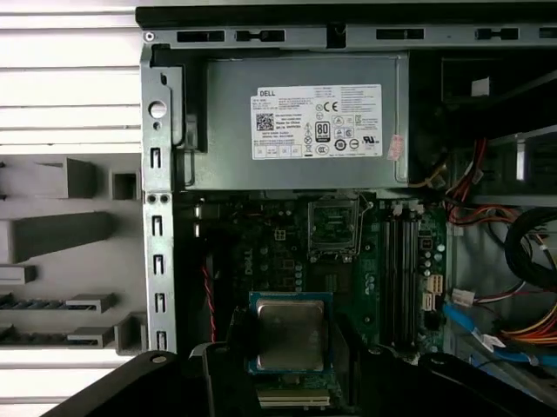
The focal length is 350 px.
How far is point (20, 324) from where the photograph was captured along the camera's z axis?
0.37 m

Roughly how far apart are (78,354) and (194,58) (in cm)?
34.5

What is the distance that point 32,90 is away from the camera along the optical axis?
36.1 cm

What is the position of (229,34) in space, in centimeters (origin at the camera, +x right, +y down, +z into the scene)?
(-2.7, -10.2, 19.3)

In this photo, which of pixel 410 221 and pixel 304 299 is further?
pixel 410 221

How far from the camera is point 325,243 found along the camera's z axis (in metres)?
0.35

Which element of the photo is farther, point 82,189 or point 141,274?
point 141,274

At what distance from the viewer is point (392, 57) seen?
20.2cm

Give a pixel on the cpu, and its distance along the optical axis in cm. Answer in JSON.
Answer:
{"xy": [291, 334], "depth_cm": 15.3}

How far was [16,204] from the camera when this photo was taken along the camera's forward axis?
1.183 feet

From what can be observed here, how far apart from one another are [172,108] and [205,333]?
0.462 ft

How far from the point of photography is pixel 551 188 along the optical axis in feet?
1.14

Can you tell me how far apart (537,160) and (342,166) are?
10.75 inches

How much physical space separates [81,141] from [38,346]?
0.22 m

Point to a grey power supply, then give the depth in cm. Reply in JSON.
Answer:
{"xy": [305, 121], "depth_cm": 20.5}

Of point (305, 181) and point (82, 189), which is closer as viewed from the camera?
point (305, 181)

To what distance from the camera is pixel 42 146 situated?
14.38 inches

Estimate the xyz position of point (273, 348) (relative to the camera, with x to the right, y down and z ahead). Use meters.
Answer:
(-0.001, 0.060, 0.153)

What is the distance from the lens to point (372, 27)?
0.19m
